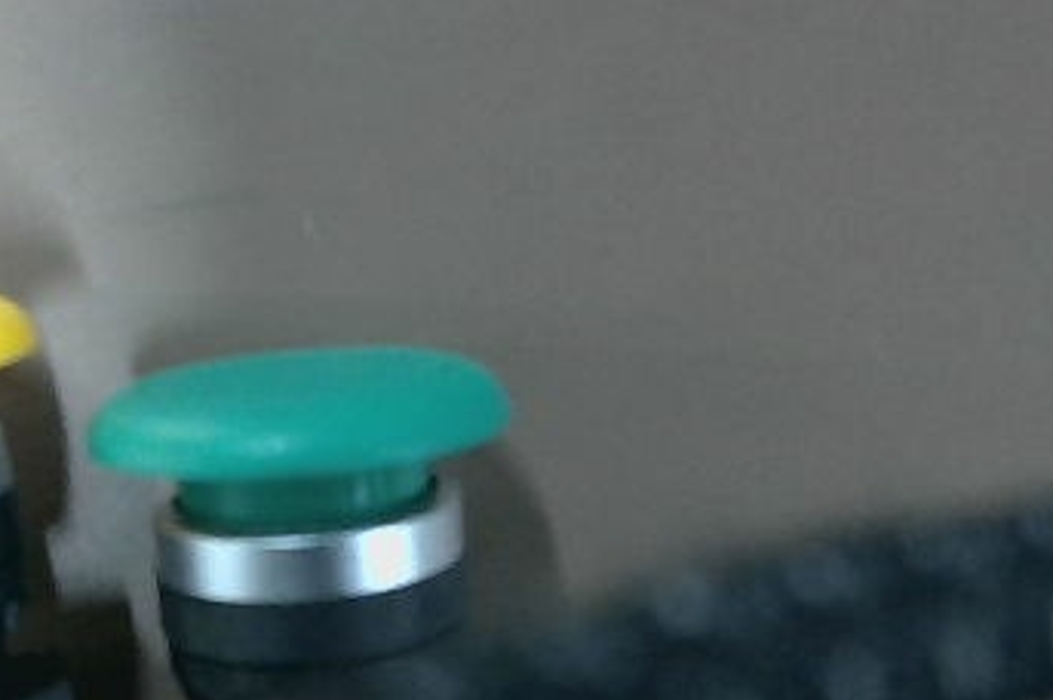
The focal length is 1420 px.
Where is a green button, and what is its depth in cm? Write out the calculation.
Location: (290, 440)
Edges: (97, 454), (504, 425)
Span in pixels = √((504 − 97)² + (454 − 425)²) = 408 px
Actual span ≈ 3.8 cm
Distance = focal length × actual span / span in pixels = 1420 × 3.8 / 408 = 13.2 cm
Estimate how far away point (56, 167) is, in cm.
14.8
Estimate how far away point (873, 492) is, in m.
0.154
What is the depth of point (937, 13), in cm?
14.4
